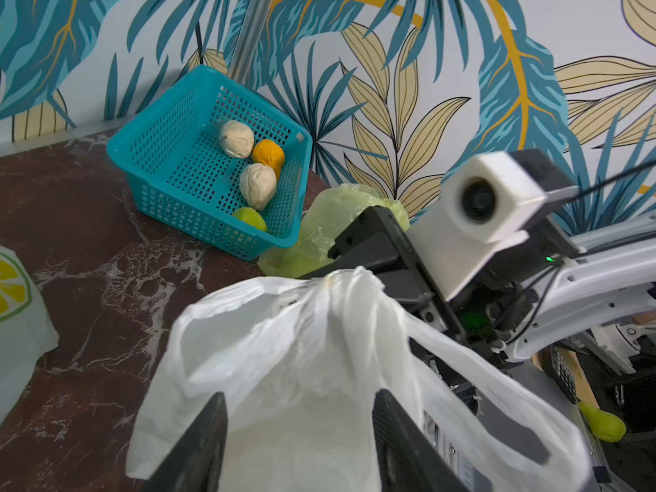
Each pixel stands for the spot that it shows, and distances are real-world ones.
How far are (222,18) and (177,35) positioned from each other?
0.131 metres

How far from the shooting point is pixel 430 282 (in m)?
0.188

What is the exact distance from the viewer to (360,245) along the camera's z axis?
6.95 inches

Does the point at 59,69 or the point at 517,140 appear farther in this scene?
the point at 517,140

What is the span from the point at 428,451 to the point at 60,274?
1.330ft

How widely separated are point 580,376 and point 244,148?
1177 mm

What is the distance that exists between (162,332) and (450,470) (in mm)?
355

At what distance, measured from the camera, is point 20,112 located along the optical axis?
34.3cm

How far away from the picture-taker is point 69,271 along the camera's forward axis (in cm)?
29.9

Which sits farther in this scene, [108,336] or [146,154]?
[146,154]

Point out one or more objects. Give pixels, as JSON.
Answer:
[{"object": "green pear", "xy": [251, 217]}]

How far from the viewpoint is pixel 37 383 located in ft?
0.783

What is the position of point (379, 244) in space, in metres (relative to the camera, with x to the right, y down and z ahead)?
(0.032, -0.001, 0.181)

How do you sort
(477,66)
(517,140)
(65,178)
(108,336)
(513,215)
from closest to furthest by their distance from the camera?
(513,215) < (108,336) < (65,178) < (477,66) < (517,140)

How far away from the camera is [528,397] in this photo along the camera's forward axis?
0.114 m

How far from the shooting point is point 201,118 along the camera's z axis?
565 mm

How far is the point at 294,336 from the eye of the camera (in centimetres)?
13.0

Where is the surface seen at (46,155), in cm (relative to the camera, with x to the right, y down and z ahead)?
(-40.2, -12.2, 35.4)
